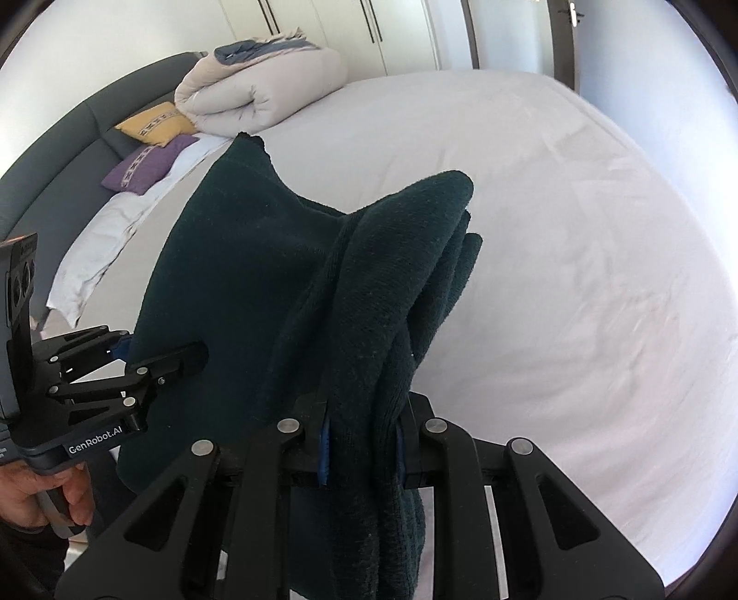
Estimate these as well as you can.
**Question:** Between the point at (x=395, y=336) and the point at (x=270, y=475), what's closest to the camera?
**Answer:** The point at (x=270, y=475).

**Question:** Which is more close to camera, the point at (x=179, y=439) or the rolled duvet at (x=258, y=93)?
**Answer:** The point at (x=179, y=439).

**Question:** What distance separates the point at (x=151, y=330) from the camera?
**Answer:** Around 130 millimeters.

